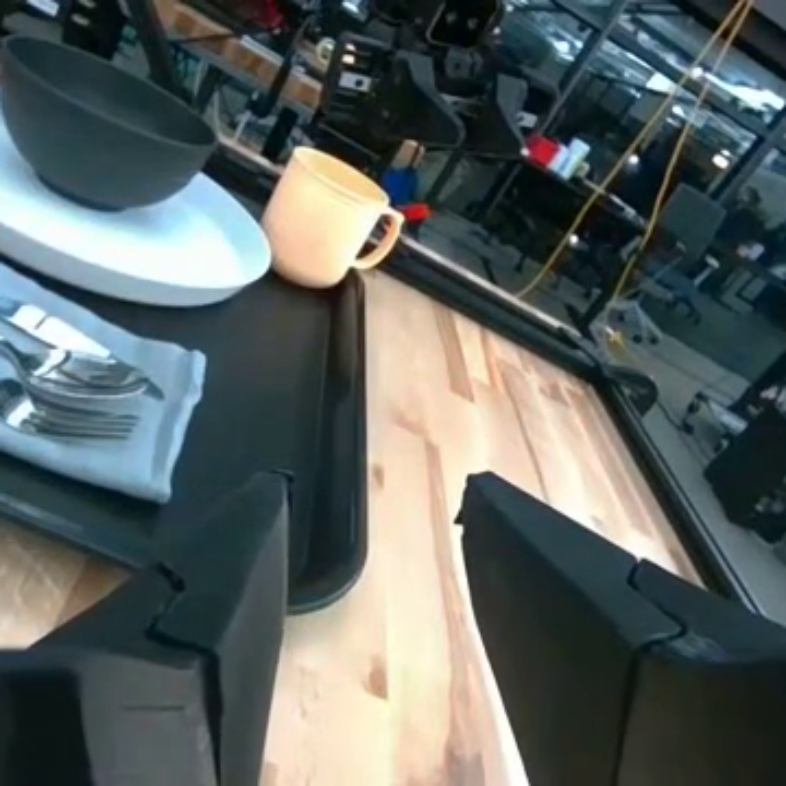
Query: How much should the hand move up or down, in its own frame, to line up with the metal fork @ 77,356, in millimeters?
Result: down: 49 mm
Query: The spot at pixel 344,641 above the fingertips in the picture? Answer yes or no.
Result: no
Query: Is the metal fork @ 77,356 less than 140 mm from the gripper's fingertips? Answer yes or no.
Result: no
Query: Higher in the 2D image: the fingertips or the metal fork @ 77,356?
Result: the metal fork @ 77,356
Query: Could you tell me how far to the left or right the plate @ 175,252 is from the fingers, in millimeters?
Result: left: 111 mm
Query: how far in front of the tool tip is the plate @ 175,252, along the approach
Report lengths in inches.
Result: ~15.3 in
